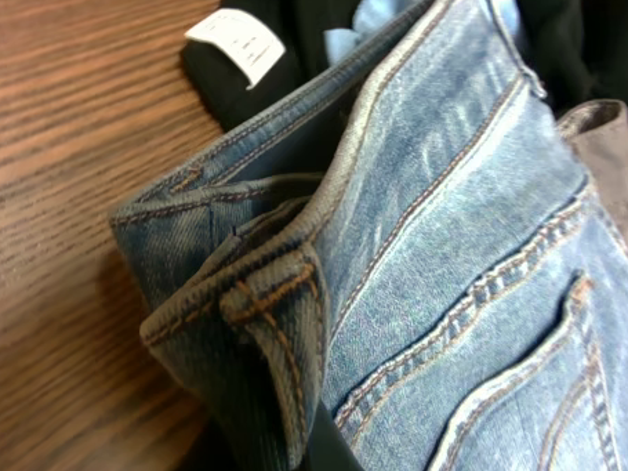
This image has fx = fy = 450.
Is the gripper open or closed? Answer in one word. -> Closed
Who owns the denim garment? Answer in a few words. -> Can't tell from the photo.
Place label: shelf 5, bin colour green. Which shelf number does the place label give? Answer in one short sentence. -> The label gives shelf 5.
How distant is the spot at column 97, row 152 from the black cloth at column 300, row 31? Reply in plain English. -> Somewhere around 0.099 metres.
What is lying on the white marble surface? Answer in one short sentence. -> The surface is not white marble; it is brown with a wood grain look, and clothes are lying on it.
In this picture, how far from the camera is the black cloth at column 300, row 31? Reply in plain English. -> I'd estimate 0.192 metres.
